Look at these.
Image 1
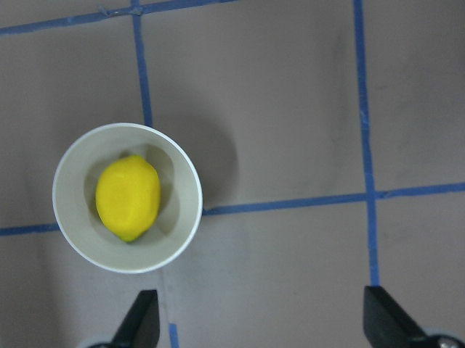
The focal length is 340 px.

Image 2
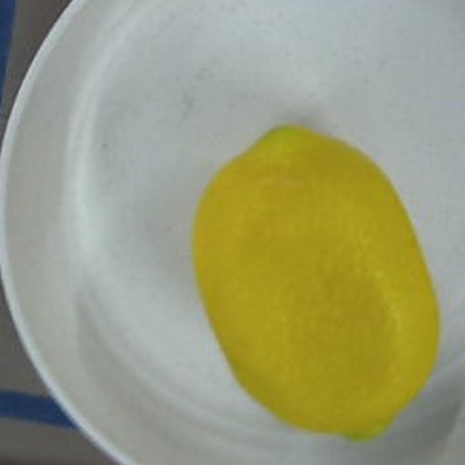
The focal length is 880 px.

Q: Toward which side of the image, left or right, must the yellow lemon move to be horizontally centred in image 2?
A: left
